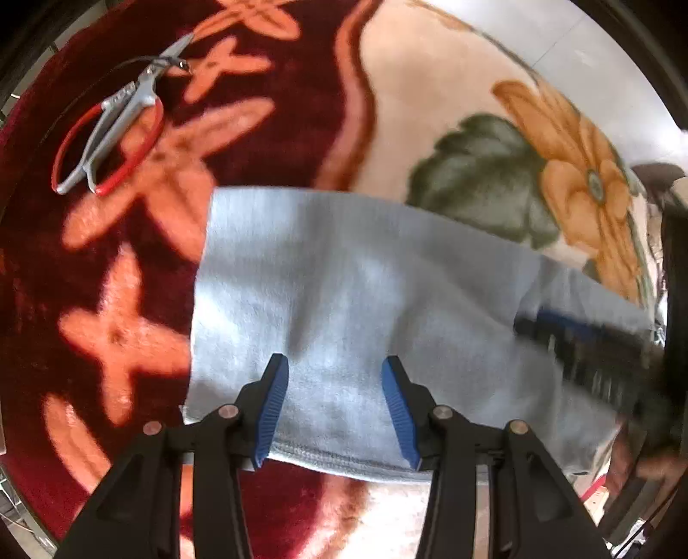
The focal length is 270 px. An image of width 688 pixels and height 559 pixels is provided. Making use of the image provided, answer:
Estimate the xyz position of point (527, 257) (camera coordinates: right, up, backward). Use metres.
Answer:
(0.151, 0.028, -0.164)

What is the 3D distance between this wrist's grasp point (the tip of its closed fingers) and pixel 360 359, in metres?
0.015

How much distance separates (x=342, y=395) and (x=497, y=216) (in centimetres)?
17.8

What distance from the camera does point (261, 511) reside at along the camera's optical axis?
11.0 centimetres

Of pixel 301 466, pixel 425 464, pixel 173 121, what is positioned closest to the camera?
pixel 425 464

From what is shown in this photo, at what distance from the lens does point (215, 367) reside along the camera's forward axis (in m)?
0.125

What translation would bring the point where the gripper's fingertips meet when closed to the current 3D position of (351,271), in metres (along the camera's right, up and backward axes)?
(0.010, 0.046, -0.010)

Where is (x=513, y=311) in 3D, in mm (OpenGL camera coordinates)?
(128, -13, -156)

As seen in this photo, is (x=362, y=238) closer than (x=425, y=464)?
No

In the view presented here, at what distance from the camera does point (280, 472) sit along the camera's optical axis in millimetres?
118

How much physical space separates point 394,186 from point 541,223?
16.4 centimetres

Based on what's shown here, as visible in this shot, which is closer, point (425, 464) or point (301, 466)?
point (425, 464)

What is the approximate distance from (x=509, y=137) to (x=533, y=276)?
178mm

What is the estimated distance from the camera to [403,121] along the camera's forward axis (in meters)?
0.182

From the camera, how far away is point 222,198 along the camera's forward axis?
136 mm

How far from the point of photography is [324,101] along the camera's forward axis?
0.560 feet

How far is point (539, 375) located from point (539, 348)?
21 millimetres

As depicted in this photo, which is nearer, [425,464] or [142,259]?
[425,464]

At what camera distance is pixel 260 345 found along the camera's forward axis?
129 millimetres

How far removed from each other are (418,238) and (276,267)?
84 mm

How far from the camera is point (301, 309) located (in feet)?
0.440

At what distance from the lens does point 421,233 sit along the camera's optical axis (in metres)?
0.150

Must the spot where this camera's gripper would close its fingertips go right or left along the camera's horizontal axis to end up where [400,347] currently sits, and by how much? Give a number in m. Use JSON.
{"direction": "right", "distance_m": 0.037}

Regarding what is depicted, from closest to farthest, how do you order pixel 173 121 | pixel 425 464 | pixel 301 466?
pixel 425 464 → pixel 301 466 → pixel 173 121

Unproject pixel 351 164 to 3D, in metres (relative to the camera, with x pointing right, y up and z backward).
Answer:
(0.012, 0.086, -0.161)

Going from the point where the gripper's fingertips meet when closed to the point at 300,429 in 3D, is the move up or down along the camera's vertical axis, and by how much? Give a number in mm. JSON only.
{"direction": "down", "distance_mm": 36}

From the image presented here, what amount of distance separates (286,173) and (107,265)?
0.423ft
